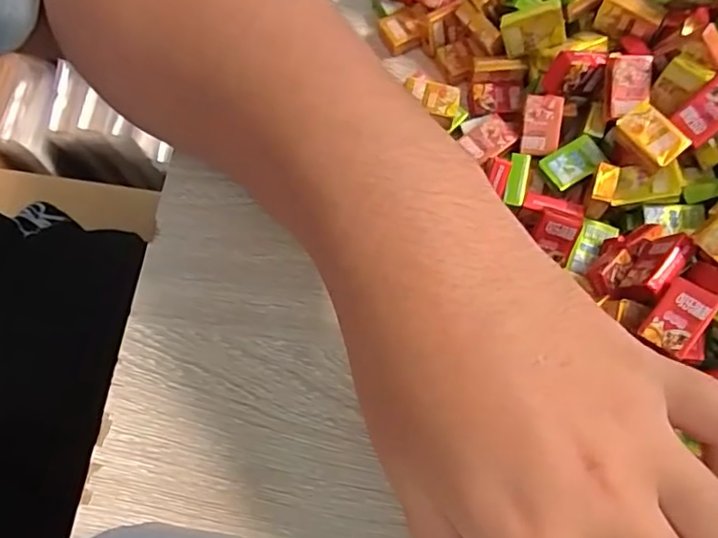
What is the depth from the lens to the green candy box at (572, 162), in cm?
23.7
